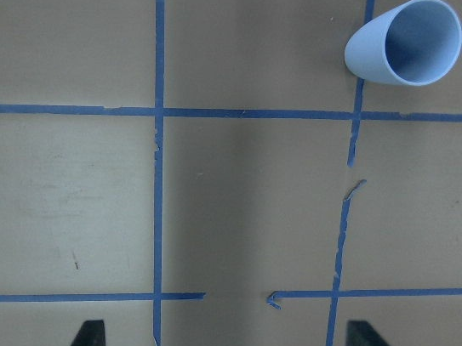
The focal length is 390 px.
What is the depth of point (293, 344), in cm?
54.9
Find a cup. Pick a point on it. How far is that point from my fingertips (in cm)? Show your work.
Where the fingertips would meet: at (222, 329), depth ≈ 16.0 cm
Cup: at (407, 46), depth ≈ 43.5 cm
Ahead = object depth − fingertip depth = 43.5 − 16.0 = 27.5 cm
Right of the fingertips ≈ 22.6 cm
Down from the fingertips ≈ -21.5 cm
Total distance = √(ahead² + right² + down²) = √(27.5² + 22.6² + (-21.5)²) = 41.6 cm
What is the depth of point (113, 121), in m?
0.46
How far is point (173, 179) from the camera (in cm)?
48.4
